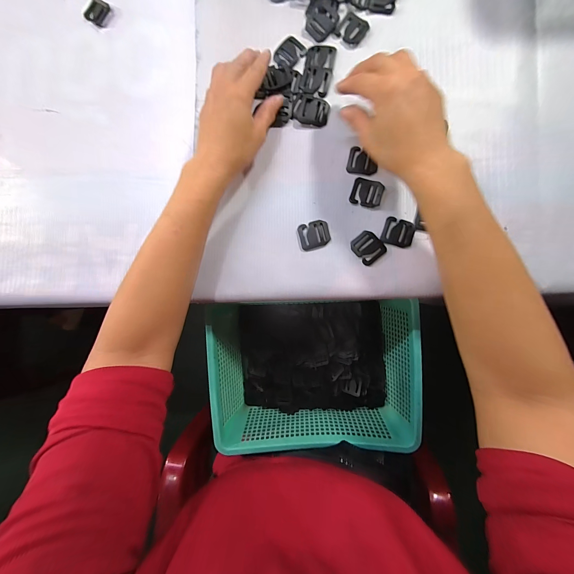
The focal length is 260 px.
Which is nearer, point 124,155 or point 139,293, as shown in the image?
point 139,293

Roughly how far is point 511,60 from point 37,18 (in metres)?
0.601

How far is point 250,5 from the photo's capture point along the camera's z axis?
0.328 metres

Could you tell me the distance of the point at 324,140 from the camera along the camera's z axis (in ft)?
1.025

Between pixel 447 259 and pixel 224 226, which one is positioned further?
pixel 224 226

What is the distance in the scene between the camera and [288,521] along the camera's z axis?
20.4cm

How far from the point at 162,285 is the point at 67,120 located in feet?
0.973

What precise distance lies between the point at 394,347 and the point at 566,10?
17.29 inches

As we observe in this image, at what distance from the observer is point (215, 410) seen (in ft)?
1.281

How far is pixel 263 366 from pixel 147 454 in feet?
0.872

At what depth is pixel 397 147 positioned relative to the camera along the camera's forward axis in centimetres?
22.8

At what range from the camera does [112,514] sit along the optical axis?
168 millimetres

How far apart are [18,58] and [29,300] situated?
334 millimetres

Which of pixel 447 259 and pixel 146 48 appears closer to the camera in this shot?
pixel 447 259

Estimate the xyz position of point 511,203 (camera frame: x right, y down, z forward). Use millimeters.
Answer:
(243, -90, 286)

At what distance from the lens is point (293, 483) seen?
0.776ft

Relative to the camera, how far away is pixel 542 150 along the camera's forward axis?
11.17 inches

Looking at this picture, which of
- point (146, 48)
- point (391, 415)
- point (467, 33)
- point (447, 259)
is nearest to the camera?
point (447, 259)

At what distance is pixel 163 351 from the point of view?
0.272 metres

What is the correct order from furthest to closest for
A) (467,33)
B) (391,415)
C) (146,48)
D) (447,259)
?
1. (391,415)
2. (146,48)
3. (467,33)
4. (447,259)

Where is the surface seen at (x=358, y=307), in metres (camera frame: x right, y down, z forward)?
(0.119, 0.035, 0.444)

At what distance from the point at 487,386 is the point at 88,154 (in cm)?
52.2

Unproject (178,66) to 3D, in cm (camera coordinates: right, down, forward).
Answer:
(-13.8, -28.0, 33.6)
